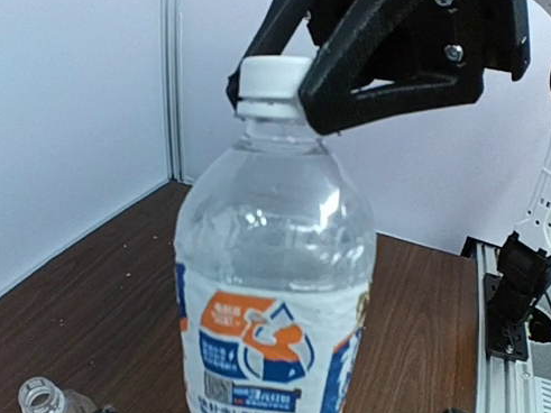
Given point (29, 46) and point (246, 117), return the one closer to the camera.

point (246, 117)

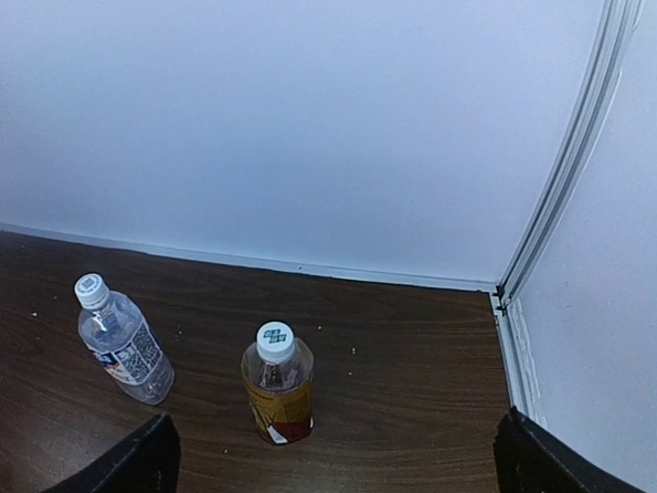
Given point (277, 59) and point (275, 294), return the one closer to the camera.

point (277, 59)

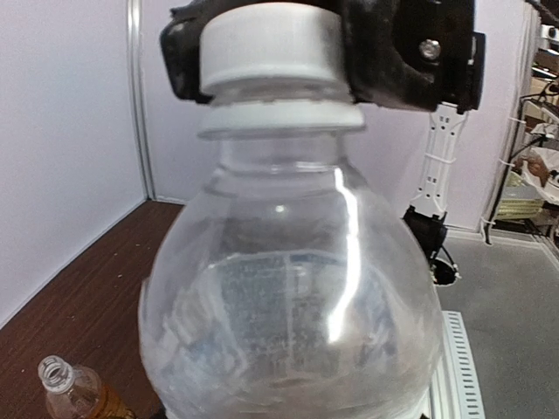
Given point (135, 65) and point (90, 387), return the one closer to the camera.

point (90, 387)

